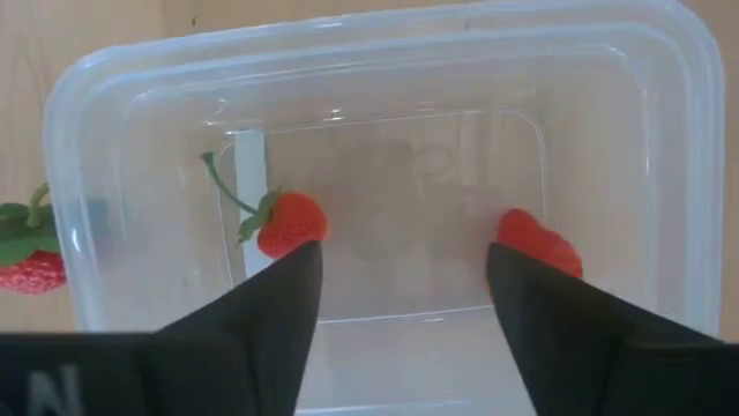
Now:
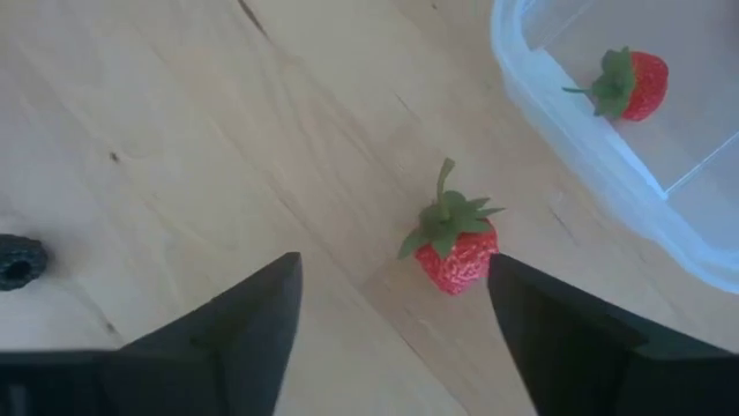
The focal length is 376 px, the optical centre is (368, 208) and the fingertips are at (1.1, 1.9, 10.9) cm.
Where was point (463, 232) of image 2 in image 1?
[40, 250]
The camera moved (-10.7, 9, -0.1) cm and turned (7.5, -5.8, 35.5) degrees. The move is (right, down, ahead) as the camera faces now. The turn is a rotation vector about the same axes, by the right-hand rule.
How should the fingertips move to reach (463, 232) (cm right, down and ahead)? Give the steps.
Match in image 1: (40, 250)
Lens distortion: small
Without the rotation = (40, 250) rotated by (-7.5, 5.8, -35.5) degrees = (180, 463)
Disparity in x = 180 - 463 = -283 px
Pixels from centre = 180 - 368 = -188 px
Depth = (focal length * move right - pixels from centre * move ahead) / disparity = (376 * (-10.7) - (-188) * (-0.1)) / (-283) = (-4023.2 - 18.8) / (-283) = -4042 / (-283) = 14.3 cm
Right of the camera = (x - centre x) * depth / focal length = (463 - 368) * 14.3 / 376 = 3.6 cm
Down from the camera = (y - centre y) * depth / focal length = (232 - 208) * 14.3 / 376 = 0.9 cm
From the fingertips = (right, down, depth) - fingertips = (3.6, 0.9, 14.3) - (1.1, 1.9, 10.9) = (2.5, -1.0, 3.4) cm
Would closing now pinch that exact spot? no
